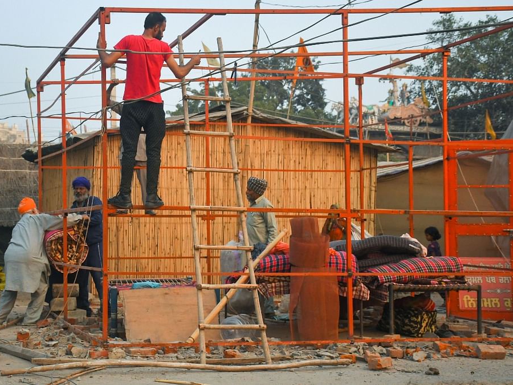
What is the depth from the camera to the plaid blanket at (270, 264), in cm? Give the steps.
Edges: (255, 268), (290, 268)
Physical size across the line of sight ≈ 36.5 cm
Size in pixels = 290 - 255 = 35 px
Focal length ≈ 690 px
Distance = focal length × physical size / size in pixels = 690 × 36.5 / 35 = 719.6 cm
